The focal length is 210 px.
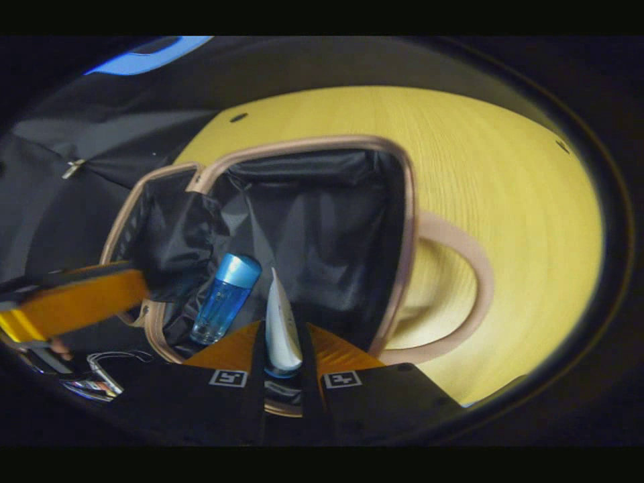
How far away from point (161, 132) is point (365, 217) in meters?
0.645

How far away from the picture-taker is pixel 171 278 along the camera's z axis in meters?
0.175

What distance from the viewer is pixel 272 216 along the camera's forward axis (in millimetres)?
226

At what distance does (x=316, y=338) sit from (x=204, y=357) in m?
0.069

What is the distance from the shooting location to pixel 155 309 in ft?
0.516

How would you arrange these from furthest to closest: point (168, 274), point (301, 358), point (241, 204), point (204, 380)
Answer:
point (241, 204) > point (168, 274) > point (301, 358) > point (204, 380)

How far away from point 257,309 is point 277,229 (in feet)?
0.337

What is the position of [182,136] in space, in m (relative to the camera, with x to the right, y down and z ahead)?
(-0.416, -0.410, 0.442)

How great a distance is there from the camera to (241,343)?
0.093 m

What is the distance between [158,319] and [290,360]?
0.187 m

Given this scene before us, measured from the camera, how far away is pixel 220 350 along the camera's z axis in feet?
0.266

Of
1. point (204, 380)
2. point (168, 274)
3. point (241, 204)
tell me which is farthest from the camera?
point (241, 204)

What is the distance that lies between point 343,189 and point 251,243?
124mm

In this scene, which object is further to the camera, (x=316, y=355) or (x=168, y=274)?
(x=168, y=274)

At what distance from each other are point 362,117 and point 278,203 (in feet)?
0.757

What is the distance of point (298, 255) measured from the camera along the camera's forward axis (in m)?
0.211

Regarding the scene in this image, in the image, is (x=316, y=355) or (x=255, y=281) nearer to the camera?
(x=316, y=355)

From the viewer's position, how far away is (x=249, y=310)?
19.9cm

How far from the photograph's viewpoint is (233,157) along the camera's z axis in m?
0.200

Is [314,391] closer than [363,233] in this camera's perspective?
Yes

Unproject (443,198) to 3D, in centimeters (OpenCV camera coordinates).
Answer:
(14.7, -6.0, 19.7)

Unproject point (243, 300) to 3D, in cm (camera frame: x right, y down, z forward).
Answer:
(-8.1, 7.0, 19.4)

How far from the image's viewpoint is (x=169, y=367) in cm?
5.0
